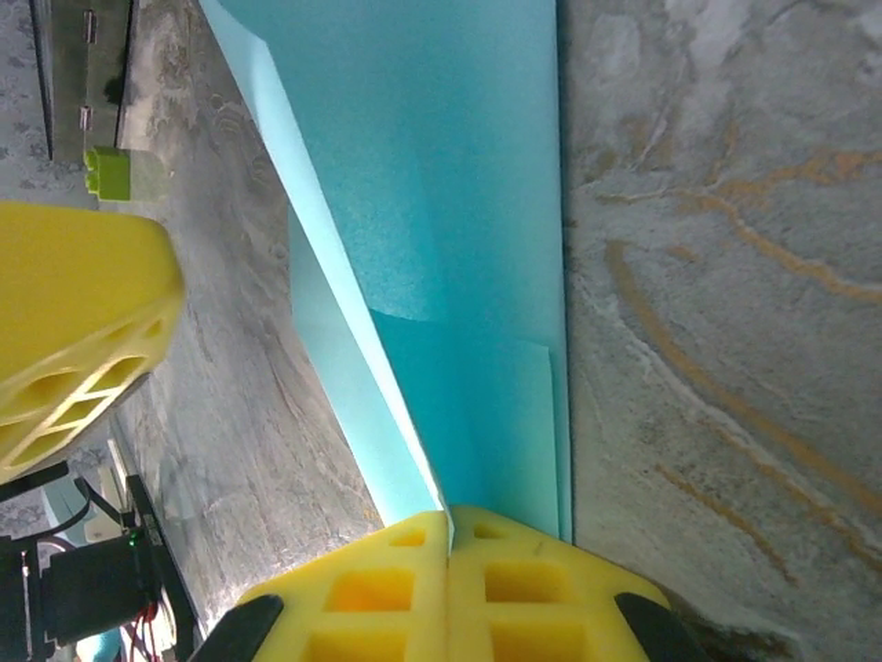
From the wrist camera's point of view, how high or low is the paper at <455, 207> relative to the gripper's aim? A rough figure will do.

2 in up

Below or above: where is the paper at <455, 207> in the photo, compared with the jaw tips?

above

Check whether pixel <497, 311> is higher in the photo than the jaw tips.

yes

